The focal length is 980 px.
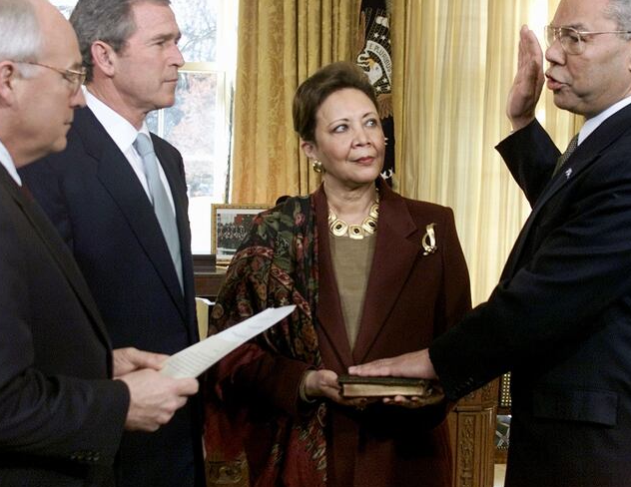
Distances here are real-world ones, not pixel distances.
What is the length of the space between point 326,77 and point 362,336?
713 mm

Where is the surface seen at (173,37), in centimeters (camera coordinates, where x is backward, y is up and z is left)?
(-234, 49, 34)

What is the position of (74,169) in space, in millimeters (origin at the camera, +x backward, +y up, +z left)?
(-2102, 160, 519)

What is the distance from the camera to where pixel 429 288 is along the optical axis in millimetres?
2487

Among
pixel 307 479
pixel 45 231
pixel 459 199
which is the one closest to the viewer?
pixel 45 231

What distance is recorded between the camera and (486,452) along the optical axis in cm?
345

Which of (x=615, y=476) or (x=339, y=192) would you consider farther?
(x=339, y=192)

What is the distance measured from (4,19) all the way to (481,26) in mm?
5188

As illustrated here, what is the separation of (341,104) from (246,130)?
3931 mm

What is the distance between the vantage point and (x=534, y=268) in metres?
2.06

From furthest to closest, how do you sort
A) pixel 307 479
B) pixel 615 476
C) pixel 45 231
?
pixel 307 479
pixel 615 476
pixel 45 231

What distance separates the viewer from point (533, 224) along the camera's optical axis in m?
2.20

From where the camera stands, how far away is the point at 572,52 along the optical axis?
217 centimetres

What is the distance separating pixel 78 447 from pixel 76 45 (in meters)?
0.69

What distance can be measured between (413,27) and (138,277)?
183 inches

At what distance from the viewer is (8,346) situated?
1453 millimetres

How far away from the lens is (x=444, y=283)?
2.51 metres

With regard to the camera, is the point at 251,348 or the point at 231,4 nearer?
the point at 251,348

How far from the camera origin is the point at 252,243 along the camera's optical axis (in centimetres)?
252

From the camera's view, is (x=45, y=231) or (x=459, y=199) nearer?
(x=45, y=231)

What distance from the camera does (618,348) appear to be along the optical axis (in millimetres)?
2008

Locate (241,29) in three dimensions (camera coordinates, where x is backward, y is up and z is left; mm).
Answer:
(-6378, 1403, 487)

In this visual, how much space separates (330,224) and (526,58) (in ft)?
2.21
